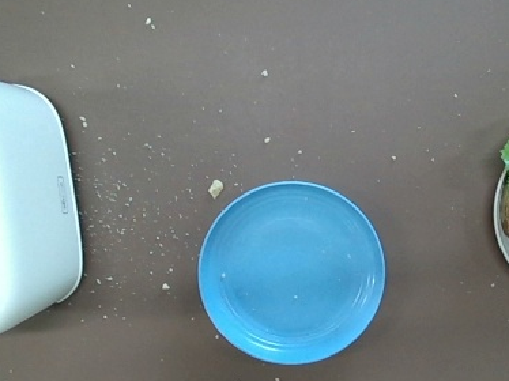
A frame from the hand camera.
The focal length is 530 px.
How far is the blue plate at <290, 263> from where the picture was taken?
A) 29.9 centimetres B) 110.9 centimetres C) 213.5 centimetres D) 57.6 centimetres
D
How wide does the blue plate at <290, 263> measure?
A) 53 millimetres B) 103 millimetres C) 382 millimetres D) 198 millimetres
D
